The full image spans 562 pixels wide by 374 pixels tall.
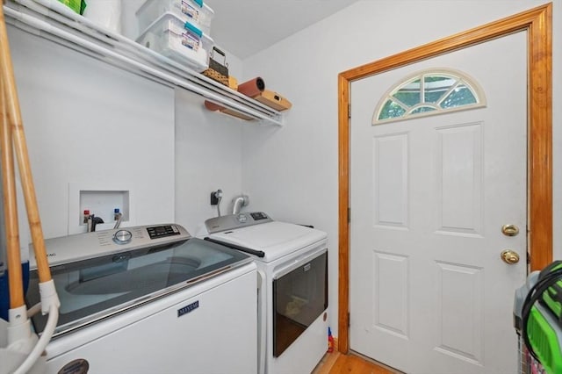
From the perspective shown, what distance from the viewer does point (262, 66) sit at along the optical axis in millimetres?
2266

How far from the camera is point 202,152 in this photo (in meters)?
2.01

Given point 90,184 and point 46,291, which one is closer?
point 46,291

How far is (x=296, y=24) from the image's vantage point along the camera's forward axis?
75.3 inches

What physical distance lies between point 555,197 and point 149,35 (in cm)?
233

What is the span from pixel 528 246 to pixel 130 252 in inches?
82.5

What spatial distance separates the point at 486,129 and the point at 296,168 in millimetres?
1301

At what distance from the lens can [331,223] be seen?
1.82 meters

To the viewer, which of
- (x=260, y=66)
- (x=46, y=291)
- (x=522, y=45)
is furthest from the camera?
(x=260, y=66)

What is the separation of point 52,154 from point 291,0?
6.06 ft

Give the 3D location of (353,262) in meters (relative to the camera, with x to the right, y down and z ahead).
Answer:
(0.58, 0.60, 1.75)

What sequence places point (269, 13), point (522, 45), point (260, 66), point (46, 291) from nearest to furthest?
point (46, 291), point (522, 45), point (269, 13), point (260, 66)

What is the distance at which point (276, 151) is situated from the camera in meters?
2.16

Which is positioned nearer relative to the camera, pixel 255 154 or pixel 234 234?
pixel 234 234

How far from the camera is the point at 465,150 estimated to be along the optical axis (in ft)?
4.42

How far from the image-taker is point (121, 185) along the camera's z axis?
1.34 m

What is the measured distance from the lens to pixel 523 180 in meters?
1.20

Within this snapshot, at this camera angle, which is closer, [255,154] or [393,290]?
[393,290]

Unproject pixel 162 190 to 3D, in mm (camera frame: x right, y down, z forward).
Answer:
(-827, 28, 1538)

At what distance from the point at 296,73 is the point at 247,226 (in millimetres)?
1458

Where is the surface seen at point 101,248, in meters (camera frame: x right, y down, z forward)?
(-0.85, 0.29, 1.04)

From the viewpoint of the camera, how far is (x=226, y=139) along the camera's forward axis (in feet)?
7.36

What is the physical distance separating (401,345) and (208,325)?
1429 mm
